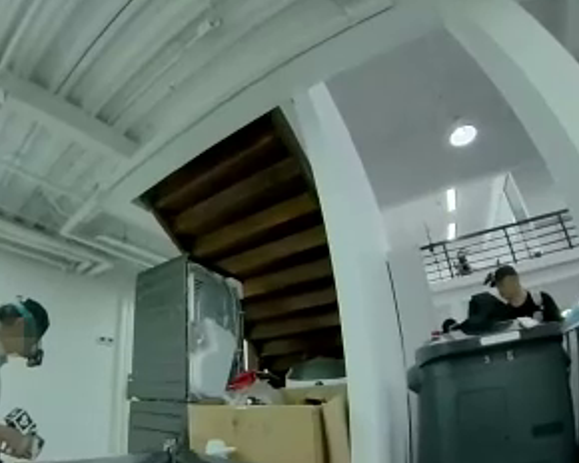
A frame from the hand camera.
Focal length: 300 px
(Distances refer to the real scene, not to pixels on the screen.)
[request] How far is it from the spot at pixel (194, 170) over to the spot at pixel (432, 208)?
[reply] Roughly 559cm.
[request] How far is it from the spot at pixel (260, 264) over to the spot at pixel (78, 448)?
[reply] Roughly 247cm.
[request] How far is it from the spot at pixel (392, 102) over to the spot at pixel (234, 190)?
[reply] Roughly 388cm.
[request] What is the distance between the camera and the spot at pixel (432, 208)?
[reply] Roughly 644cm.
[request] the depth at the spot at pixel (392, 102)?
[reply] Roughly 501cm.
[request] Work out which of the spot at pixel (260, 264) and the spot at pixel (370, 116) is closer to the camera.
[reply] The spot at pixel (260, 264).
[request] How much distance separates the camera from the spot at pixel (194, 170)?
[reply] Roughly 213cm.
